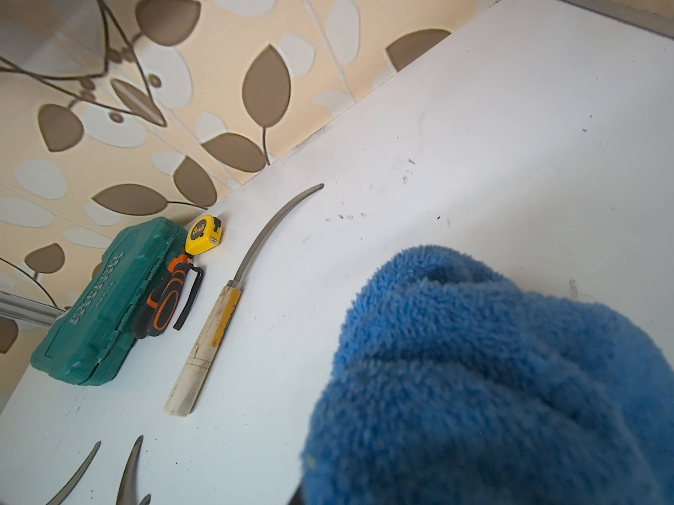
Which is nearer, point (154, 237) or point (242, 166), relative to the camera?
point (154, 237)

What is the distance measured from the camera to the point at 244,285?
14.74 inches

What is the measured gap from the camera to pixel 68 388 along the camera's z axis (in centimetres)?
51.3

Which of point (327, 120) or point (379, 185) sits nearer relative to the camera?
point (379, 185)

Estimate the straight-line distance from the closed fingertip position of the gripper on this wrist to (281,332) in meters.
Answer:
0.21

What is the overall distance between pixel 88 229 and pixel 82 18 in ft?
1.20

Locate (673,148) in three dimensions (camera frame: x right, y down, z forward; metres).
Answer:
(0.229, -0.066, 0.166)

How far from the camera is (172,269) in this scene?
48.5 centimetres

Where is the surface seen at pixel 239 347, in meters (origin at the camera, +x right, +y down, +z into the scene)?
(-0.102, 0.095, 0.321)

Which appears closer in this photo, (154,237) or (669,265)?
(669,265)

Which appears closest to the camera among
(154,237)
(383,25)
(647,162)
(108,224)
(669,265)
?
(669,265)

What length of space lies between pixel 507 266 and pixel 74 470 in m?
0.53

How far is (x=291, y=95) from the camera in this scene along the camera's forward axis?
18.36 inches

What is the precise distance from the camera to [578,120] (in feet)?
0.71

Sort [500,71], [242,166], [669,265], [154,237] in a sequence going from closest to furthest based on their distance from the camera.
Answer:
[669,265] < [500,71] < [154,237] < [242,166]

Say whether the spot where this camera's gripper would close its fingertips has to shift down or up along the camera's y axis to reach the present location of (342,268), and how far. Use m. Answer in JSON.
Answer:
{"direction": "up", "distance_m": 0.034}

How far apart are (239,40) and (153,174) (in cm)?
27.4

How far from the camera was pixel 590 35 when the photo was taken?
0.25m

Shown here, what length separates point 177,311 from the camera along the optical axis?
0.44 m

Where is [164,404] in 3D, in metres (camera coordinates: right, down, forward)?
(-0.192, 0.160, 0.347)

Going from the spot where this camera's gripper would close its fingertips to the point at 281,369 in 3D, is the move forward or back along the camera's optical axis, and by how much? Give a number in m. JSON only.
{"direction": "forward", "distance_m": 0.176}

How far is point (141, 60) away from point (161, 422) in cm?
43.8

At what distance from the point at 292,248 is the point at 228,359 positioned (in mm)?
133

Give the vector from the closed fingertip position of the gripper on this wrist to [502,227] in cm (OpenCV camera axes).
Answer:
(11.9, -6.7, 11.5)

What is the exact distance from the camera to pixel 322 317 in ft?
0.90

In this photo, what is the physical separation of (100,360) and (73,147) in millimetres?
318

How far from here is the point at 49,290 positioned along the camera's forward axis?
73.2 centimetres
